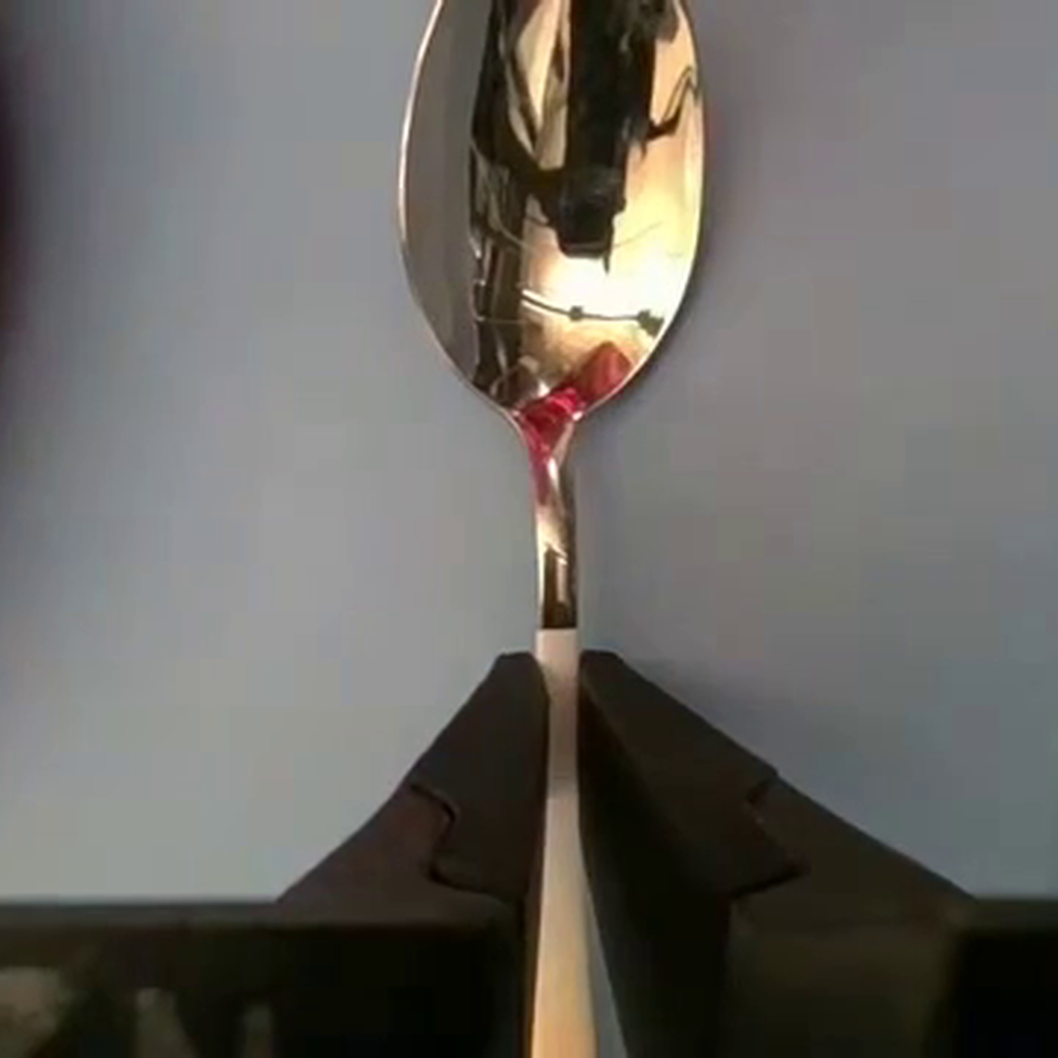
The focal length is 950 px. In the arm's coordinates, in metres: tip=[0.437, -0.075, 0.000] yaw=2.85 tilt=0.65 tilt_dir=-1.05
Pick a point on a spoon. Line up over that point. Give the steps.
Spoon: at (551, 207)
Where the gripper would land: (581, 691)
Error right in the image: about 0.001 m
Error up in the image: about 0.055 m
Image right, in the arm's axes = (cos(yaw), sin(yaw)) = (cos(2.85), sin(2.85)) = (-0.958, 0.287)
Image up, in the arm's axes = (-sin(yaw), cos(yaw)) = (-0.287, -0.958)
Move = error right * image right + error up * image up = 0.001 * (-0.958, 0.287) + 0.055 * (-0.287, -0.958) = (-0.017, -0.052) m
New position = tip + move = (0.437, -0.075) + (-0.017, -0.052) = (0.420, -0.127) m
Distance to move = sqrt((-0.017)^2 + (-0.052)^2) = 0.055 m
Lined up before moving (within 0.02 m)? 0.055 >= 0.02, so no
